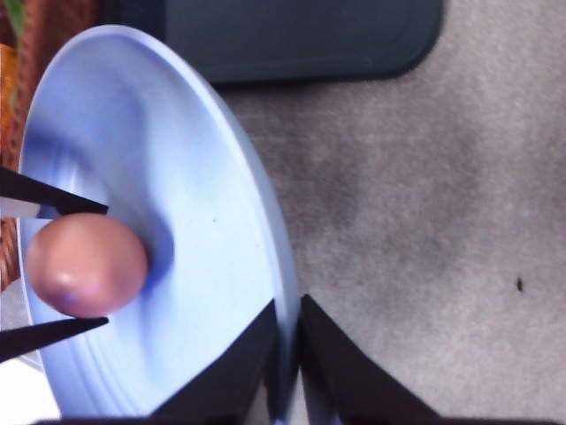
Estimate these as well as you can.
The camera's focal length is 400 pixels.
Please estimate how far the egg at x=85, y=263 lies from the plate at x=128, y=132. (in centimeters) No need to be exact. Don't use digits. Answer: Six centimetres
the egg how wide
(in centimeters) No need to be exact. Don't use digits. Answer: Five centimetres
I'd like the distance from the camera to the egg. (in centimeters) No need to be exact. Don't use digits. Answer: Sixteen centimetres
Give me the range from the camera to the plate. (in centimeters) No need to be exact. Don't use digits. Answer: Eighteen centimetres
